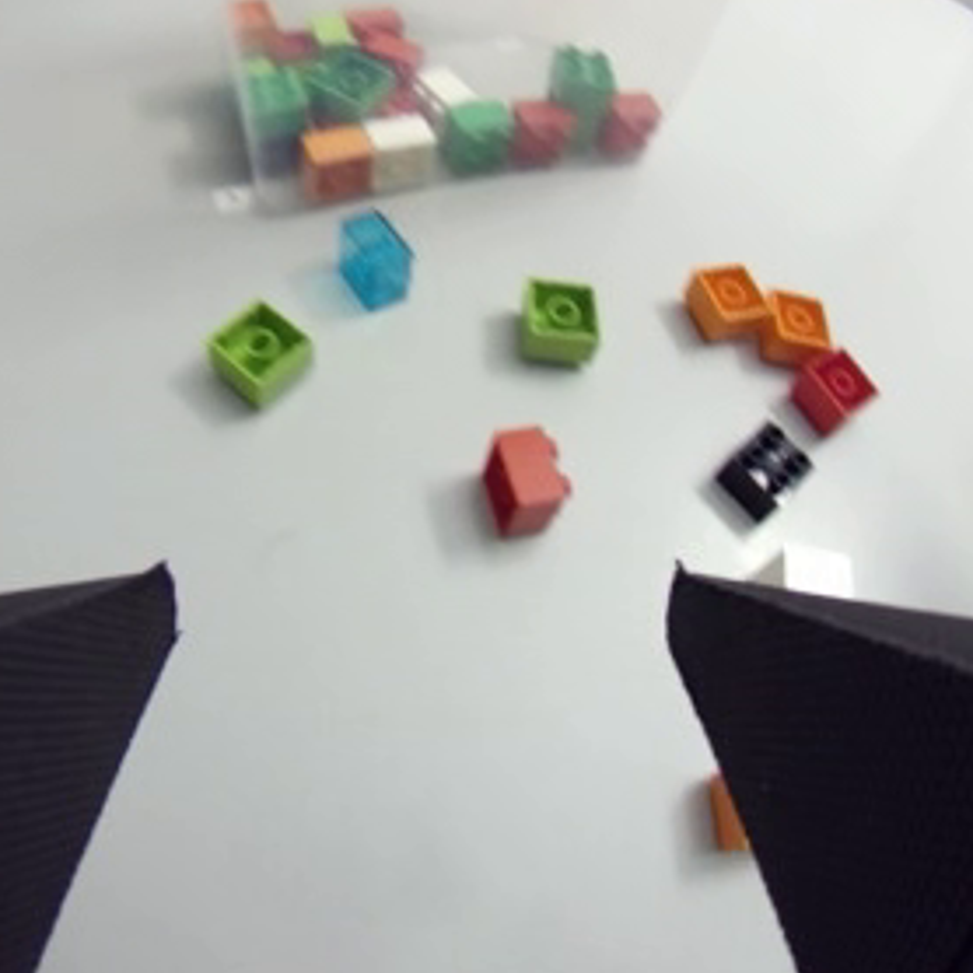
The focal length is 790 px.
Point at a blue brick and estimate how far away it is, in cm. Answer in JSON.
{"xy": [376, 257], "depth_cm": 34.1}
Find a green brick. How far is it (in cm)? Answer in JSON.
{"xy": [260, 351], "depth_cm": 32.8}
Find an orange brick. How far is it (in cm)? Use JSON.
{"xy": [726, 306], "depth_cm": 36.4}
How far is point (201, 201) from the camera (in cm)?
39.1
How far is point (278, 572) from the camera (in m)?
0.289
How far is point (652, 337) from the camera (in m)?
0.370
